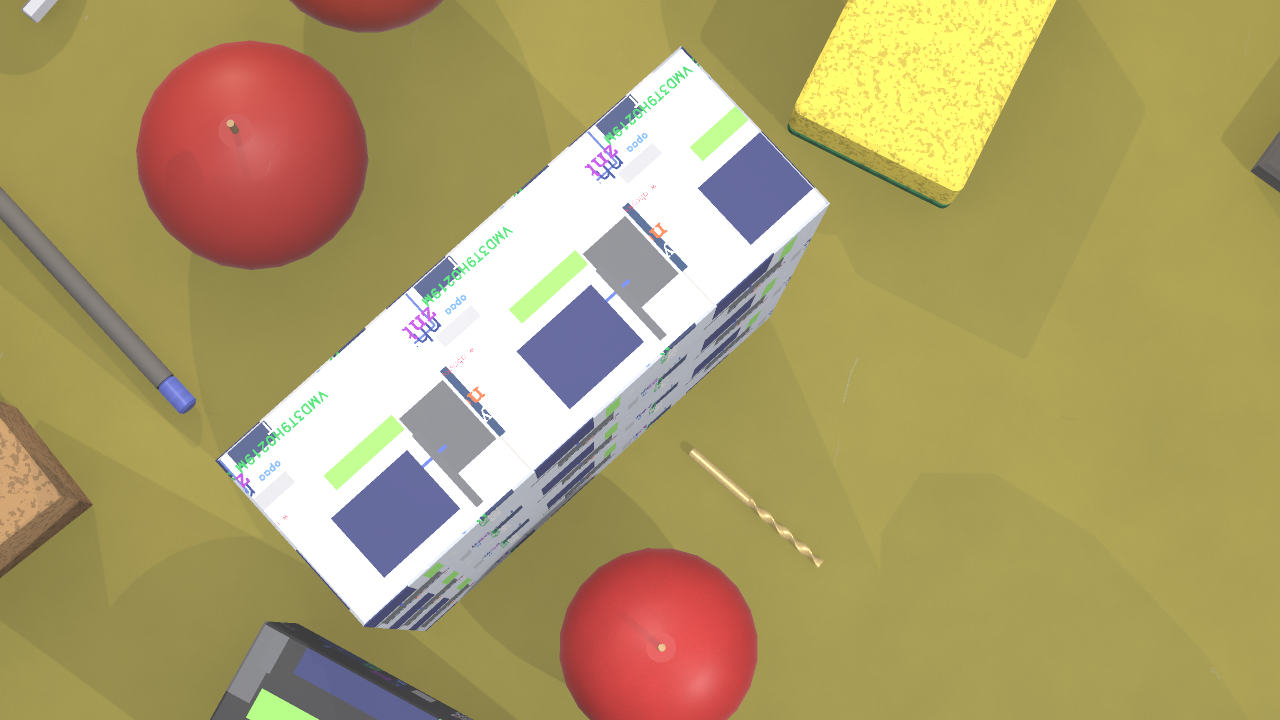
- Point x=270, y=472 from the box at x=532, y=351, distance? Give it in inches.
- 3 in
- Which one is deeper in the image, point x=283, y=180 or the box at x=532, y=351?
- point x=283, y=180
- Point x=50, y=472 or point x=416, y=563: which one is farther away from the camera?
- point x=50, y=472
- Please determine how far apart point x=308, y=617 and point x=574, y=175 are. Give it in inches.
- 10 in
